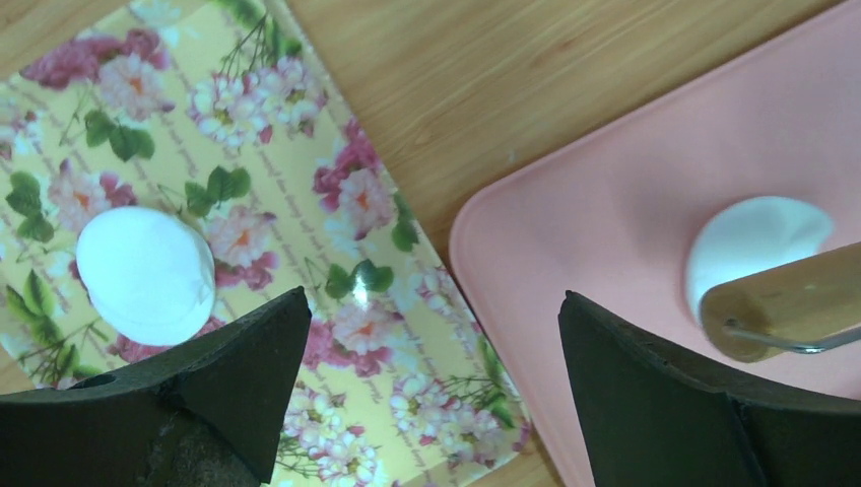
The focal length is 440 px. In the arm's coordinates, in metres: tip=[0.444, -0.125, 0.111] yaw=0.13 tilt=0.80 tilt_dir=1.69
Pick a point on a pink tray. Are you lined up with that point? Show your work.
Pink tray: pixel (584, 225)
Where the gripper would land if lowered straight down: (432, 263)
Gap right in the picture ≈ 0.084 m
Gap up in the picture ≈ 0.022 m
Picture right, in the arm's axes = (cos(yaw), sin(yaw)) = (cos(0.13), sin(0.13)) = (0.992, 0.130)
Picture up, in the arm's axes = (-sin(yaw), cos(yaw)) = (-0.130, 0.992)
Move = gap right × picture right + gap up × picture up = 0.084 × (0.992, 0.130) + 0.022 × (-0.130, 0.992) = (0.080, 0.033) m
Target = tip + move = (0.444, -0.125) + (0.080, 0.033) = (0.524, -0.092) m
Distance to move = √(0.080² + 0.033²) = 0.087 m
Lined up (within 0.02 m)? 0.087 ≥ 0.02, so no
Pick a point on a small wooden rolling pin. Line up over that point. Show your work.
Small wooden rolling pin: pixel (793, 303)
Where the gripper would land if lowered straight down: (432, 263)
Gap right in the picture ≈ 0.128 m
Gap up in the picture ≈ -0.002 m
Picture right, in the arm's axes = (cos(yaw), sin(yaw)) = (cos(0.13), sin(0.13)) = (0.992, 0.130)
Picture up, in the arm's axes = (-sin(yaw), cos(yaw)) = (-0.130, 0.992)
Move = gap right × picture right + gap up × picture up = 0.128 × (0.992, 0.130) + (-0.002) × (-0.130, 0.992) = (0.127, 0.015) m
Target = tip + move = (0.444, -0.125) + (0.127, 0.015) = (0.571, -0.110) m
Distance to move = √(0.127² + 0.015²) = 0.128 m
Lined up before the move (within 0.02 m)? 0.128 ≥ 0.02, so no
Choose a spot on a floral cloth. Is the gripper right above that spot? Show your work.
Floral cloth: pixel (178, 116)
Where the gripper would land if lowered straight down: (432, 263)
Gap right in the picture ≈ -0.132 m
Gap up in the picture ≈ 0.077 m
Picture right, in the arm's axes = (cos(yaw), sin(yaw)) = (cos(0.13), sin(0.13)) = (0.992, 0.130)
Picture up, in the arm's axes = (-sin(yaw), cos(yaw)) = (-0.130, 0.992)
Move = gap right × picture right + gap up × picture up = -0.132 × (0.992, 0.130) + 0.077 × (-0.130, 0.992) = (-0.141, 0.059) m
Target = tip + move = (0.444, -0.125) + (-0.141, 0.059) = (0.303, -0.066) m
Distance to move = √((-0.141)² + 0.059²) = 0.153 m
Lined up (within 0.02 m)? 0.153 ≥ 0.02, so no
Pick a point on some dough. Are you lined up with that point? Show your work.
Dough: pixel (144, 256)
Where the gripper would land if lowered straight down: (432, 263)
Gap right in the picture ≈ -0.149 m
Gap up in the picture ≈ 0.004 m
Picture right, in the arm's axes = (cos(yaw), sin(yaw)) = (cos(0.13), sin(0.13)) = (0.992, 0.130)
Picture up, in the arm's axes = (-sin(yaw), cos(yaw)) = (-0.130, 0.992)
Move = gap right × picture right + gap up × picture up = -0.149 × (0.992, 0.130) + 0.004 × (-0.130, 0.992) = (-0.148, -0.015) m
Target = tip + move = (0.444, -0.125) + (-0.148, -0.015) = (0.296, -0.140) m
Distance to move = √((-0.148)² + (-0.015)²) = 0.149 m
Lined up (within 0.02 m)? 0.149 ≥ 0.02, so no
